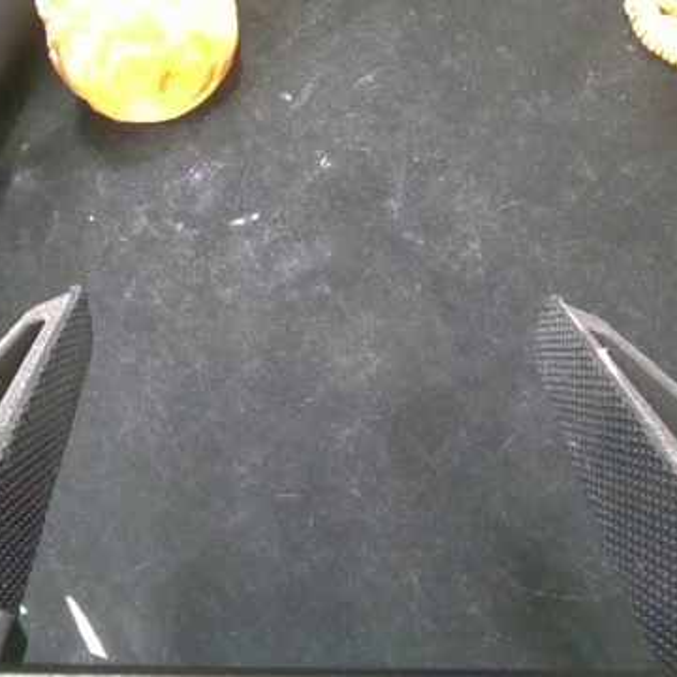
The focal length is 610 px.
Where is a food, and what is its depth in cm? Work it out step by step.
Location: (143, 53)
Opposite edges: (53, 61), (232, 61)
Span in the image = 232 − 53 = 179 px
Real span ≈ 6.8 cm
Depth = focal length × real span ÷ span in the image = 610 × 6.8 ÷ 179 = 23.2 cm
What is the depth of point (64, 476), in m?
0.211
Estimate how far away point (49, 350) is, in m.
0.106
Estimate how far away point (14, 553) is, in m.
0.088
